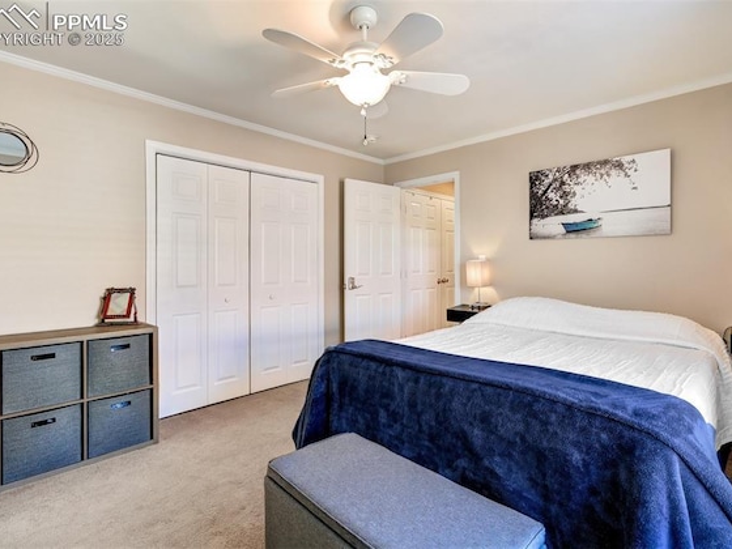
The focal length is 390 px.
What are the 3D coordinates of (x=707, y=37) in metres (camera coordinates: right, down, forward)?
(1.93, -1.34, 2.13)

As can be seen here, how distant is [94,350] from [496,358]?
2346 millimetres

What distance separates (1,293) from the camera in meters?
2.45

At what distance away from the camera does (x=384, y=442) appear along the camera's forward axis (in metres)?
1.77

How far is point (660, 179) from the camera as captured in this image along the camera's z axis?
2.83m

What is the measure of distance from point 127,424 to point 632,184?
13.0 feet

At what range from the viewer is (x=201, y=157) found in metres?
3.31

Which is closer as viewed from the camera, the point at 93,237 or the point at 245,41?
the point at 245,41

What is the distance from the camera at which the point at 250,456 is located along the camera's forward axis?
2451 mm

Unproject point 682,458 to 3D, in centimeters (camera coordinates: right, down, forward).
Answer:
(86, 50, 103)

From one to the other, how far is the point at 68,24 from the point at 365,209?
270 centimetres

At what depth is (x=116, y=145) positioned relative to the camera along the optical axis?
290 centimetres

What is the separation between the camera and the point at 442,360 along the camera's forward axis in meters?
1.84

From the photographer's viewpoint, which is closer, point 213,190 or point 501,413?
point 501,413

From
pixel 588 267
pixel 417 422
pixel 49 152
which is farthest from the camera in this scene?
pixel 588 267

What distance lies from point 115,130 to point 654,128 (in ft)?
13.0

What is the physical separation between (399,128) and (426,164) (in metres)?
0.83

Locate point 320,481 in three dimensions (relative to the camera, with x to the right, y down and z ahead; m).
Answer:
(-0.15, 0.70, 1.33)

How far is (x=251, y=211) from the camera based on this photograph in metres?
3.60

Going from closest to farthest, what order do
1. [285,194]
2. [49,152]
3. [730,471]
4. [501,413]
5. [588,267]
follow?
[501,413] < [730,471] < [49,152] < [588,267] < [285,194]

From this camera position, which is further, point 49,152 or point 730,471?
point 49,152

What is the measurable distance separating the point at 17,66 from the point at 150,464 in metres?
2.57

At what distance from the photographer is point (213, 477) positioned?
222cm
